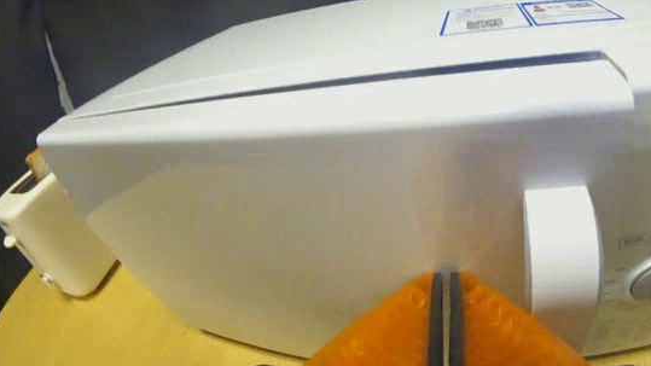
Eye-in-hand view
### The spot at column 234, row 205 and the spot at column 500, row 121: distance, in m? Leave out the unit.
0.107

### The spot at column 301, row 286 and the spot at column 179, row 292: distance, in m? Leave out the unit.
0.127

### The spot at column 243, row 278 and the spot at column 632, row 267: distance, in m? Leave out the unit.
0.183

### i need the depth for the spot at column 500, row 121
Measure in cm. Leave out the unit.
9.5

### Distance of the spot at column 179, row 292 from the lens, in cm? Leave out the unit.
26.4

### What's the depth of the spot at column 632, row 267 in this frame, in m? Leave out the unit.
0.123

